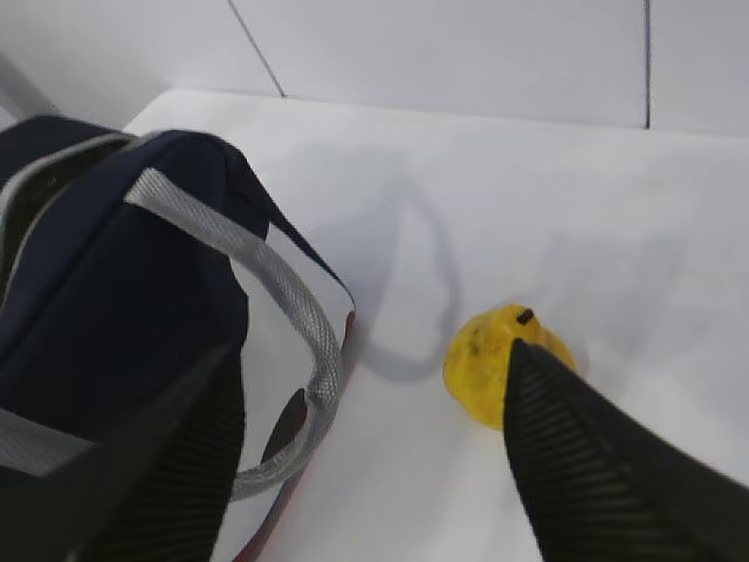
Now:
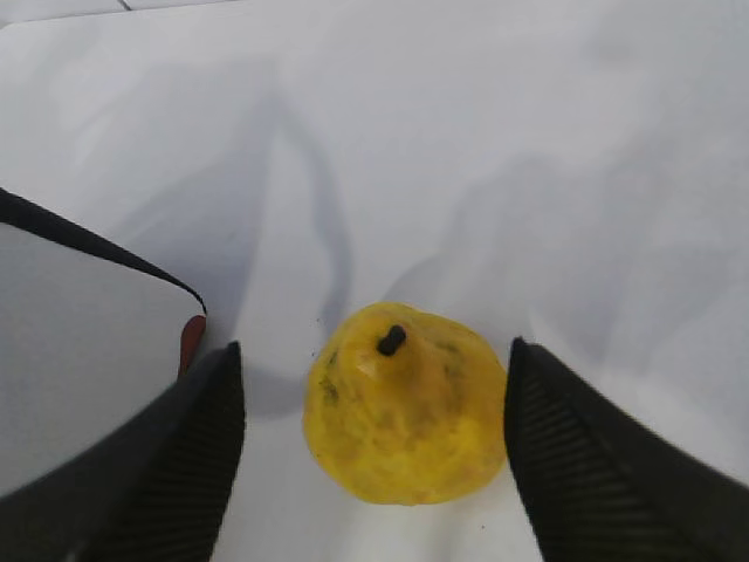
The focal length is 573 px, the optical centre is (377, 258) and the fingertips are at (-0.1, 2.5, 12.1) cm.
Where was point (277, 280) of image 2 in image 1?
[406, 298]
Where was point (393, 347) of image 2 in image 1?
[526, 320]
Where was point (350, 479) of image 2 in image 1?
[477, 402]
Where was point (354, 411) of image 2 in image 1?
[489, 360]
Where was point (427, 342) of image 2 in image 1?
[539, 326]
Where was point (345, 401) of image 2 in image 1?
[484, 354]
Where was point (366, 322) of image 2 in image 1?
[507, 307]
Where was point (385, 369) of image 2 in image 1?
[519, 332]
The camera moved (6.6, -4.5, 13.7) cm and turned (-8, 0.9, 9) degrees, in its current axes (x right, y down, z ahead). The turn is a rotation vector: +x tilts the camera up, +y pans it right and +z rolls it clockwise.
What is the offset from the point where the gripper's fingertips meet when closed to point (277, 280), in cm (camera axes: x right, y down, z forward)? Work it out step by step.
Match in image 1: (406, 298)
Lens distortion: small
With the camera's turn undone = (406, 298) rotated by (8, -0.9, -9) degrees = (397, 214)
Parallax in x = 397 - 277 = 120 px
Pixels from centre = 397 - 377 = 20 px
Depth = (focal length * move right - pixels from centre * move ahead) / parallax = (573 * 6.6 - 20 * 13.7) / 120 = (3781.8 - 274) / 120 = 3507.8 / 120 = 29.2 cm
Right of the camera = (x - centre x) * depth / focal length = (277 - 377) * 29.2 / 573 = -5.1 cm
Down from the camera = (y - centre y) * depth / focal length = (280 - 258) * 29.2 / 573 = 1.1 cm
From the fingertips = (right, down, depth) - fingertips = (-5.1, 1.1, 29.2) - (-0.1, 2.5, 12.1) = (-5.0, -1.4, 17.1) cm
Between the fingers? no
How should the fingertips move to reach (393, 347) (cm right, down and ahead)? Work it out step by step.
Match in image 1: (526, 320)
Lens distortion: small
With the camera's turn undone = (526, 320) rotated by (8, -0.9, -9) degrees = (518, 217)
Parallax in y = 217 - 347 = -130 px
Pixels from centre = 217 - 258 = -41 px
Depth = (focal length * move down - pixels from centre * move ahead) / parallax = (573 * (-4.5) - (-41) * 13.7) / (-130) = (-2578.5 - (-561.7)) / (-130) = -2016.8 / (-130) = 15.5 cm
Right of the camera = (x - centre x) * depth / focal length = (393 - 377) * 15.5 / 573 = 0.4 cm
Down from the camera = (y - centre y) * depth / focal length = (347 - 258) * 15.5 / 573 = 2.4 cm
From the fingertips = (right, down, depth) - fingertips = (0.4, 2.4, 15.5) - (-0.1, 2.5, 12.1) = (0.5, -0.1, 3.4) cm
Between the fingers? no
